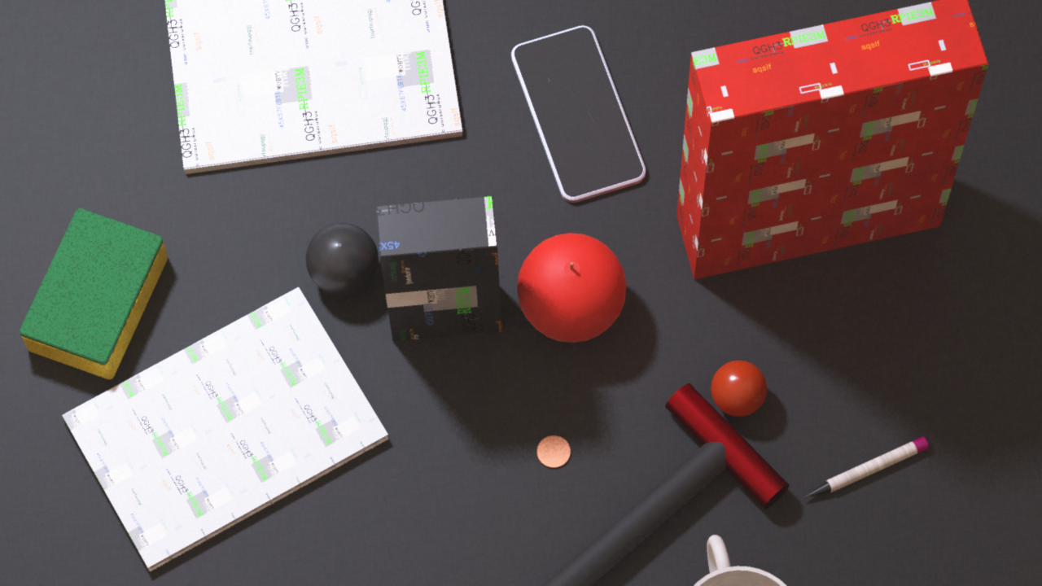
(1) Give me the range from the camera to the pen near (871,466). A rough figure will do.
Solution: 223 centimeters.
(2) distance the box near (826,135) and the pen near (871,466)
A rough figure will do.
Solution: 28 centimeters.
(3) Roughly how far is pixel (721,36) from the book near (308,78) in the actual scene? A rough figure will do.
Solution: 34 centimeters.
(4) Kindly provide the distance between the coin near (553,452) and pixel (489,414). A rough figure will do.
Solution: 6 centimeters.
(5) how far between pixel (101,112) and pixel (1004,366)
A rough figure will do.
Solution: 75 centimeters.
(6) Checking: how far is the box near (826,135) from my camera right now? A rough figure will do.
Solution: 210 centimeters.
